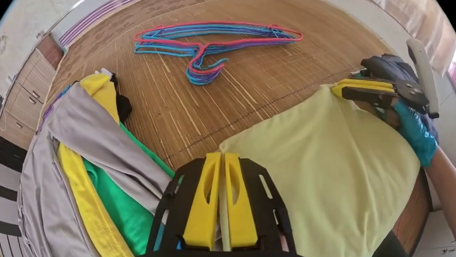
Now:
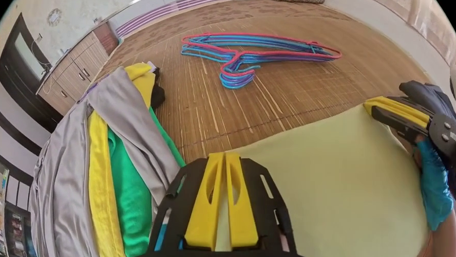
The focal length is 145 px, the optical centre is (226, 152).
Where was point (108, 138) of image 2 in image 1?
[87, 171]
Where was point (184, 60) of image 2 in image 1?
[140, 60]
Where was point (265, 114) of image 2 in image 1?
[242, 107]
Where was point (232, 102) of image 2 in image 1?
[206, 100]
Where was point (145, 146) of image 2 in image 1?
[131, 169]
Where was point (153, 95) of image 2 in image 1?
[119, 108]
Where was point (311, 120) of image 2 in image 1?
[285, 106]
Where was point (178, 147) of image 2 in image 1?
[163, 159]
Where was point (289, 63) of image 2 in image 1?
[252, 49]
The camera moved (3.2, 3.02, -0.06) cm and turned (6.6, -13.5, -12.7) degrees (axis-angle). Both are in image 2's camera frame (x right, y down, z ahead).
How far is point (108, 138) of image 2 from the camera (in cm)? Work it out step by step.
In image 1: (87, 171)
Lens distortion: too large to triangulate
Depth ~ 20.3 cm
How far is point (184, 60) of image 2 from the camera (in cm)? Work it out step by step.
In image 1: (140, 60)
Lens distortion: too large to triangulate
Depth ~ 40.4 cm
